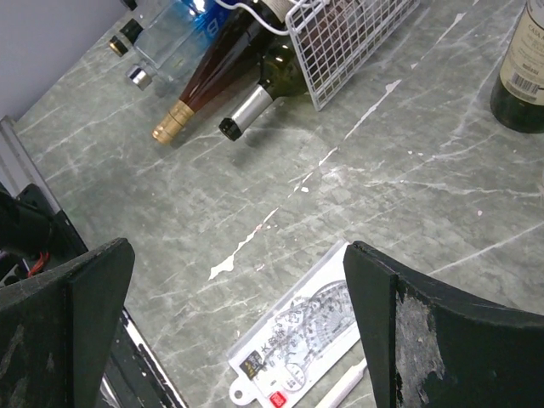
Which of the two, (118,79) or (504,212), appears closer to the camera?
(504,212)

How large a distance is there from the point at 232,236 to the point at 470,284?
249 mm

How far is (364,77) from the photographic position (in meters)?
0.464

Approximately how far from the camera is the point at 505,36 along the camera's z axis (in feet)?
1.408

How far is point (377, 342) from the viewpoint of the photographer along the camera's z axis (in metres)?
0.112

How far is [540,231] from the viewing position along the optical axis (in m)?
0.349

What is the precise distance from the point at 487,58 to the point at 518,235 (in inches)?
8.17

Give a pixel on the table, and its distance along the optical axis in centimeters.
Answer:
(327, 195), 42.1 centimeters

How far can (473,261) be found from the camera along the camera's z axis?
1.166ft

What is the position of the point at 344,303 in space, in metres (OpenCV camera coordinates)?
(0.072, 0.100, 0.372)

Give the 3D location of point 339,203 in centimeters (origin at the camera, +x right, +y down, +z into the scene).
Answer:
(7.4, 0.0, 41.4)

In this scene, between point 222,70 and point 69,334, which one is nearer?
point 69,334

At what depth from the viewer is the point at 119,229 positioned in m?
0.490

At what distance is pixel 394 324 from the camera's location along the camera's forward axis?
0.325ft

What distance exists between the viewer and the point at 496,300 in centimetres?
33.9

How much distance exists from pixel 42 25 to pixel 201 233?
49.4 cm

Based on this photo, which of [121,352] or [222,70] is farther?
[222,70]

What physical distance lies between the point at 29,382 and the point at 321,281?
327 mm
